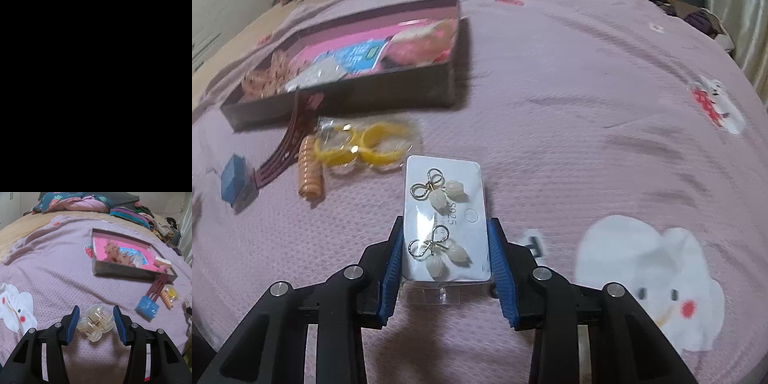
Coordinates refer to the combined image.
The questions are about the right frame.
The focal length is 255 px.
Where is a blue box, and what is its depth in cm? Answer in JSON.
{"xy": [232, 176], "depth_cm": 16.0}
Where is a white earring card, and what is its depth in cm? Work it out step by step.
Location: (445, 217)
Edge pixels: (405, 219), (486, 219)
Size in pixels = 486 - 405 = 81 px
True size: about 3.8 cm
Distance = focal length * true size / size in pixels = 255 * 3.8 / 81 = 12.0 cm
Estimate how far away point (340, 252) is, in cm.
13.9
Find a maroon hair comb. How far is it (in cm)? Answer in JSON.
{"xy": [284, 149], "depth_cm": 19.0}
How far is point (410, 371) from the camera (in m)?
0.09
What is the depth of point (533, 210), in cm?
13.8
